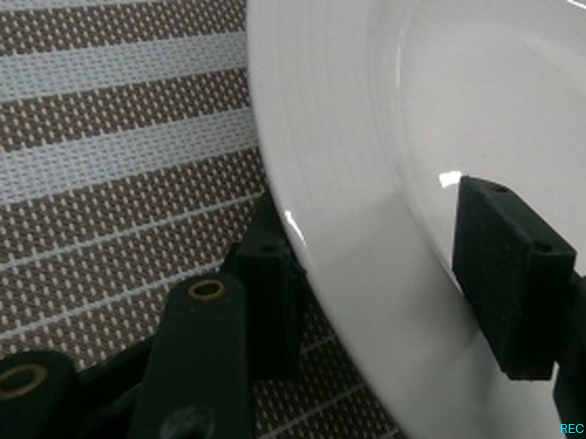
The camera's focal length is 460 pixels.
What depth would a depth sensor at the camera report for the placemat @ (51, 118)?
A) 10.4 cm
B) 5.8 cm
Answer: A
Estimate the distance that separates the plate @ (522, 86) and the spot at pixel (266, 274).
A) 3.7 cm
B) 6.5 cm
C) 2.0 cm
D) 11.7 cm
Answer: D
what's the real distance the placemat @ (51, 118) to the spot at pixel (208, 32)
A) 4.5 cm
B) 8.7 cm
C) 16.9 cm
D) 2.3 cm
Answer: A
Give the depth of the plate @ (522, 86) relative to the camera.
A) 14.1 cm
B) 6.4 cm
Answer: A
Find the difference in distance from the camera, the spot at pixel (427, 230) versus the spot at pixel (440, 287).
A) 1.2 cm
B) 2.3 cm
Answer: B
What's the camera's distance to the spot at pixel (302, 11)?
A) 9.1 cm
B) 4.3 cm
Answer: A
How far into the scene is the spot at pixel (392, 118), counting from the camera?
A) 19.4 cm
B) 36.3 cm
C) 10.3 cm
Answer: C
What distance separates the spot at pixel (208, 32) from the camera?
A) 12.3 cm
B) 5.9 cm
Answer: A
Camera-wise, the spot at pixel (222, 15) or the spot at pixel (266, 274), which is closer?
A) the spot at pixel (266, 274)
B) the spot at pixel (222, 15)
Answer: A
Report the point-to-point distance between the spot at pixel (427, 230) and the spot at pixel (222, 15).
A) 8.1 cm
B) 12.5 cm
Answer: A
